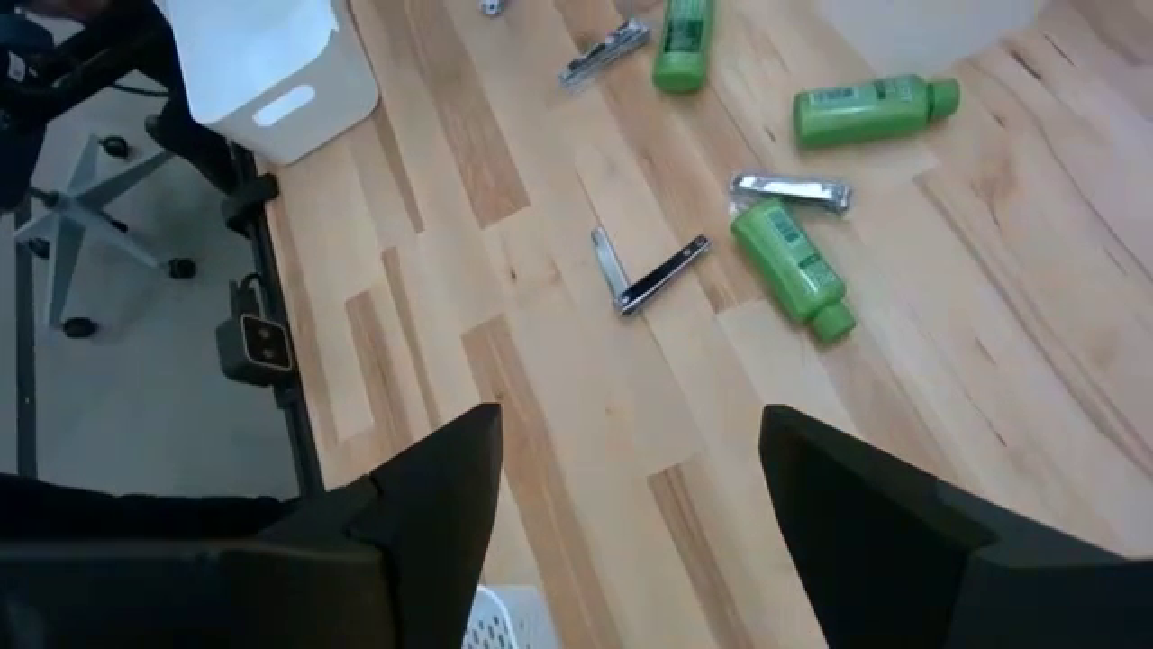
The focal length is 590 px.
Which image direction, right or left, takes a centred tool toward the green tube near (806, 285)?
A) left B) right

B

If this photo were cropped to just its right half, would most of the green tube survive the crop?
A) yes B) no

A

